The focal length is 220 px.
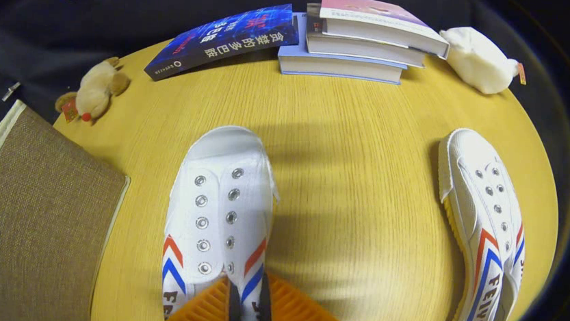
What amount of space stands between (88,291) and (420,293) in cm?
33.8

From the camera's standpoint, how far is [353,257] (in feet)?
0.505

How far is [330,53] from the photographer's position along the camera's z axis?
0.262m

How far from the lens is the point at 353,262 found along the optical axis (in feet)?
0.498

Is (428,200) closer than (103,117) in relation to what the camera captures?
Yes

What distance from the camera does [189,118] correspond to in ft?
0.915

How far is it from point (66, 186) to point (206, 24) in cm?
45.0

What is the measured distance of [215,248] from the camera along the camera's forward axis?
13.1 cm

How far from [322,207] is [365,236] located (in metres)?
0.046

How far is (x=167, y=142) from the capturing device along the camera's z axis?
259 mm

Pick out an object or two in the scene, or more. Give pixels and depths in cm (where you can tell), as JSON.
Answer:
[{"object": "white plush toy", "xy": [478, 59]}, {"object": "dark blue book", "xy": [225, 39], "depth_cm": 28.1}, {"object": "small tan plush toy", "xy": [95, 90], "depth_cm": 31.0}]

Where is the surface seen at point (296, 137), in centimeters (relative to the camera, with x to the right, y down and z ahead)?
(1.2, -2.7, 23.3)

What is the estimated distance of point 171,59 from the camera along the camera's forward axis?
311mm

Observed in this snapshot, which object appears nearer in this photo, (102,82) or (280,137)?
(280,137)

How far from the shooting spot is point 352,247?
15.9 centimetres

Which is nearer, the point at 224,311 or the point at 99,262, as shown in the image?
the point at 224,311

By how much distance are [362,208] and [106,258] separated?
281 mm

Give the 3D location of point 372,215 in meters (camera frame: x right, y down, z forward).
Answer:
(0.075, 0.050, 0.173)
